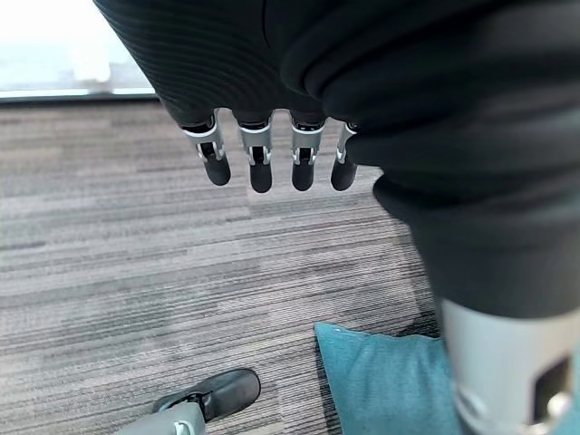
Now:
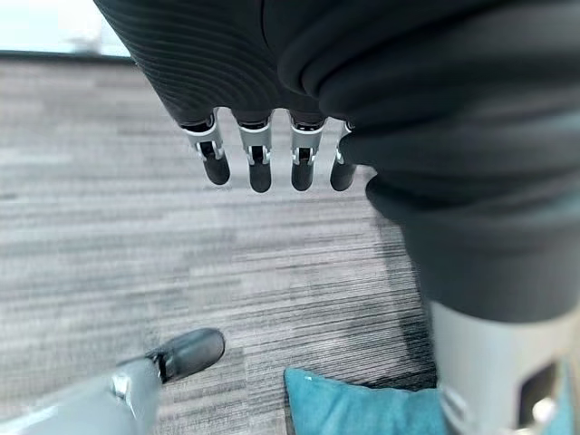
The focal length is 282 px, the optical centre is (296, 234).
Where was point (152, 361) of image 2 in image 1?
[195, 402]
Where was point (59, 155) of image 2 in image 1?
[82, 199]
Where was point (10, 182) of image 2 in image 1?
[36, 230]
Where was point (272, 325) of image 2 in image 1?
[302, 355]
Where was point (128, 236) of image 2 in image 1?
[155, 275]
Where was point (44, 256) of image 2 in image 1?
[76, 302]
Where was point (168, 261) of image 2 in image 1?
[195, 297]
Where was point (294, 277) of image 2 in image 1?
[320, 304]
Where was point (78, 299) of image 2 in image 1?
[112, 343]
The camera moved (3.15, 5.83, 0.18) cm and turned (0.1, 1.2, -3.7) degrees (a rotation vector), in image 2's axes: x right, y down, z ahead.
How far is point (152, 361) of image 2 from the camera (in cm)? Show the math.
Same point in image 1: (195, 402)
Lens distortion: small
With the camera's turn undone = (195, 402) rotated by (-0.1, -1.2, 3.7) degrees = (177, 397)
Parallax in y = 397 - 361 = 36 px
Pixels from centre = 397 - 234 = 163 px
Depth = (focal length * move down - pixels from centre * move ahead) / parallax = (282 * 5.83 - 163 * 0.18) / 36 = (1644.06 - 29.34) / 36 = 1614.72 / 36 = 44.9 cm
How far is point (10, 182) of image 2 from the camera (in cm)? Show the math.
Same point in image 1: (36, 230)
Lens distortion: small
With the camera's turn undone = (36, 230) rotated by (-0.1, -1.2, 3.7) degrees = (26, 213)
Parallax in y = 213 - 182 = 31 px
Pixels from centre = 213 - 234 = -21 px
Depth = (focal length * move down - pixels from centre * move ahead) / parallax = (282 * 5.83 - (-21) * 0.18) / 31 = (1644.06 - (-3.78)) / 31 = 1647.84 / 31 = 53.2 cm
